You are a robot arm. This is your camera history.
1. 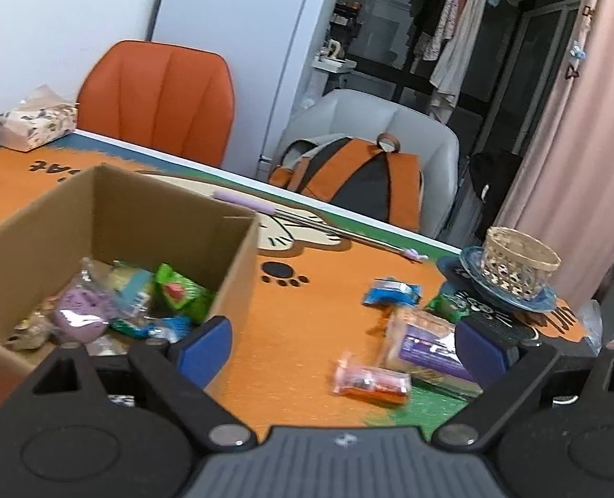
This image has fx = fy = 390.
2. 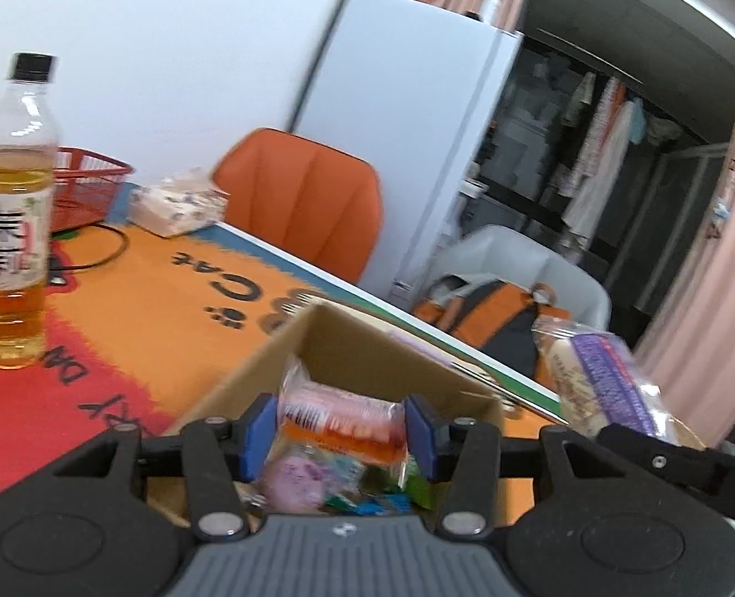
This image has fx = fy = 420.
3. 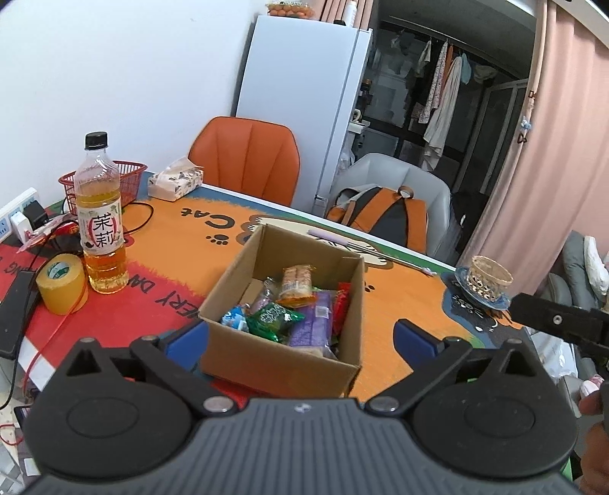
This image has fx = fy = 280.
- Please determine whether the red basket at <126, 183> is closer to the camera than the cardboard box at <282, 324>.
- Nope.
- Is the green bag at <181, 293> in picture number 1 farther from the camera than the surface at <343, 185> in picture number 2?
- Nope.
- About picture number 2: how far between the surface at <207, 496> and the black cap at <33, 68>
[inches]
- Approx. 10.5 in.
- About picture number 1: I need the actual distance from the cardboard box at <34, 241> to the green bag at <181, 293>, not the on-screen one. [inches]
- Approx. 4.8 in.
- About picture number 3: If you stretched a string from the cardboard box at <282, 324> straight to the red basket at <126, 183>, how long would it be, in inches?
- Approx. 19.6 in.
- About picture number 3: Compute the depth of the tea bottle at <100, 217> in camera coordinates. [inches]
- Approx. 11.2 in.
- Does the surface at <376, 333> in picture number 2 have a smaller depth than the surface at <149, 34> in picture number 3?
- Yep.
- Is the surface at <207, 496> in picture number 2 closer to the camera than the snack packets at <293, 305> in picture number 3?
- Yep.
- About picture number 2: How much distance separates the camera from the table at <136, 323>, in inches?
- Approx. 13.7 in.
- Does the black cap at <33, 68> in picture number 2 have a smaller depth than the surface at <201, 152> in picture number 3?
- Yep.
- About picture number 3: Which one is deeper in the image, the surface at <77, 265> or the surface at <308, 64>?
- The surface at <308, 64>.
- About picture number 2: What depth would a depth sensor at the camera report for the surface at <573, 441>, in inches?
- Approx. 3.5 in.
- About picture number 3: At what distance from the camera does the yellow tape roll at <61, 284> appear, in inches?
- Approx. 10.5 in.
